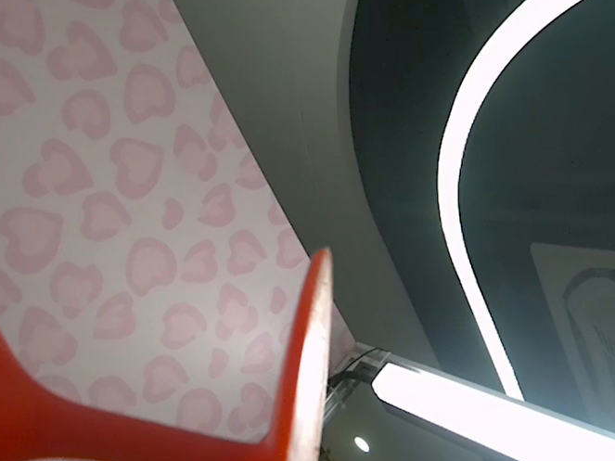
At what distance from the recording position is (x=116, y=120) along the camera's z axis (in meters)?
0.74

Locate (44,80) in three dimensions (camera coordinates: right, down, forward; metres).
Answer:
(-0.300, -0.159, 0.681)

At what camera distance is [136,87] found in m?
0.75

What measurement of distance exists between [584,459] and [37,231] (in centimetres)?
63.4

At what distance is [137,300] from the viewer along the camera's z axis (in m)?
0.78

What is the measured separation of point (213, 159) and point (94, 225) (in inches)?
7.27

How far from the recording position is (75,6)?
695 mm

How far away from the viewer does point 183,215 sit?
2.653 feet

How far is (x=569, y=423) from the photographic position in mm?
705

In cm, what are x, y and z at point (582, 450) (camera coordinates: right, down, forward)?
(28.2, 21.5, 67.8)

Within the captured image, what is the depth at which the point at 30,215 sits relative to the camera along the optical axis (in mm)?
681

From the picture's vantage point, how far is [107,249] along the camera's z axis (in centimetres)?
74.4

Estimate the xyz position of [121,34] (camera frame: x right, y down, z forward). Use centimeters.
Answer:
(-22.8, -22.0, 73.3)

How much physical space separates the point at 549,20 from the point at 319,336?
5.984 feet

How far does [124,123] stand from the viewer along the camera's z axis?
74.7 cm
